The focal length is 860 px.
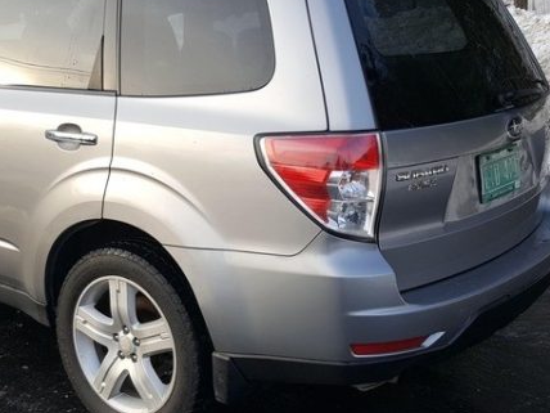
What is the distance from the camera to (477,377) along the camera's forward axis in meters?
3.84

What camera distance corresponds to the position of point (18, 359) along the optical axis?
3894mm

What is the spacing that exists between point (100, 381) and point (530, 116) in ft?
6.41

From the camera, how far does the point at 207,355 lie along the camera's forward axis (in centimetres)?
299

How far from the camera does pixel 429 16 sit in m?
3.10

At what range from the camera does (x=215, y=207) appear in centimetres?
280

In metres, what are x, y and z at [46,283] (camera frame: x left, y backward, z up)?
(0.91, -3.38, -0.31)

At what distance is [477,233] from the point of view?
3.10 meters

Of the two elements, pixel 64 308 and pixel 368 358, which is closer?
pixel 368 358

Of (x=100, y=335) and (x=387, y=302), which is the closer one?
(x=387, y=302)

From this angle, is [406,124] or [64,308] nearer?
[406,124]

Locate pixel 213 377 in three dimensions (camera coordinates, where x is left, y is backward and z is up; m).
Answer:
(0.21, -2.96, -0.59)

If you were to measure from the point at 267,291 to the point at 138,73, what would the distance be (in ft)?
3.15

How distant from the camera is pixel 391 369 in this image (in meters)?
2.83

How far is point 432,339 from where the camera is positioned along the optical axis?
286 centimetres

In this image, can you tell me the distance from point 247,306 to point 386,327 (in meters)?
0.44

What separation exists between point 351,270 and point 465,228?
22.6 inches

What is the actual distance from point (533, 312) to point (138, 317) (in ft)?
7.73

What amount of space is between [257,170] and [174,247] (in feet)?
1.37

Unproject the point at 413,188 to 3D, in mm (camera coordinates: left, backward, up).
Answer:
(-439, -2769, 58)

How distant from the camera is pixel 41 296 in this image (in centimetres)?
341
